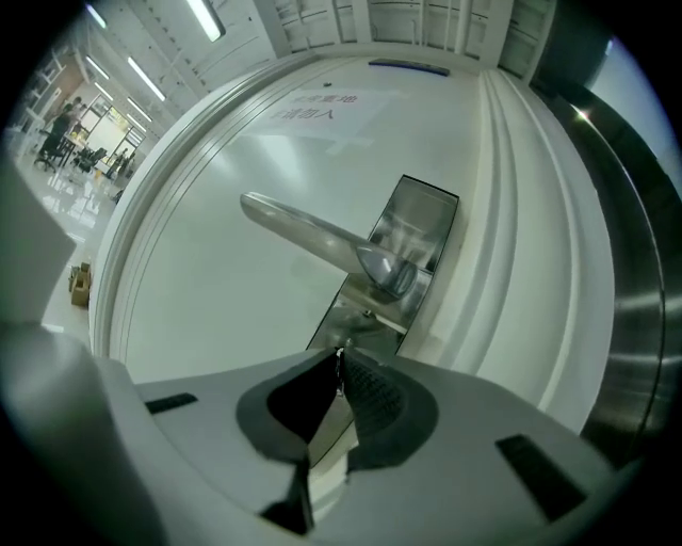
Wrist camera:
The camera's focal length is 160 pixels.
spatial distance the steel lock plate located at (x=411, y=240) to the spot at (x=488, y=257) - 6.7 centimeters
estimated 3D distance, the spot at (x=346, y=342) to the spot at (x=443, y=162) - 23.8 centimeters
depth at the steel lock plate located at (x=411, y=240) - 14.1 centimeters
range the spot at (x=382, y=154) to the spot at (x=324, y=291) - 18.9 centimeters
